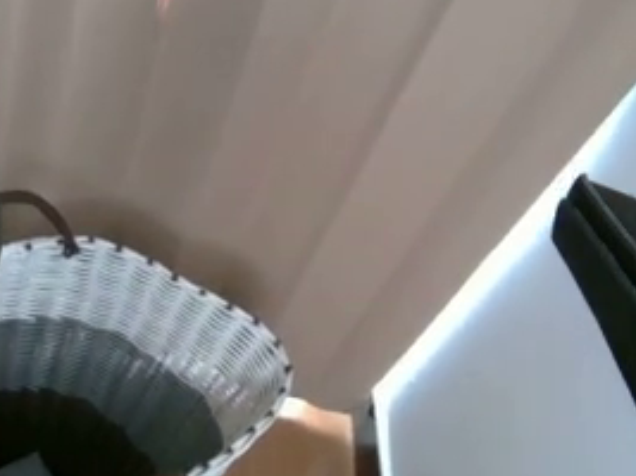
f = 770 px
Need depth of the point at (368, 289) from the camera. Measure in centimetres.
The point at (368, 289) sits about 116.0 cm away.

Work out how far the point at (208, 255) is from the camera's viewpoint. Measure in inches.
Looks like 43.1 in.

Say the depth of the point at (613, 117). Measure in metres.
About 0.943 m from the camera.

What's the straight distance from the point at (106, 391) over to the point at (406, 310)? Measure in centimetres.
Estimated: 45.9 cm.

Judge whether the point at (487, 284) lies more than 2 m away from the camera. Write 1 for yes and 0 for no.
0

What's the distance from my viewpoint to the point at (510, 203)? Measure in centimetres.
103.0 cm, roughly.

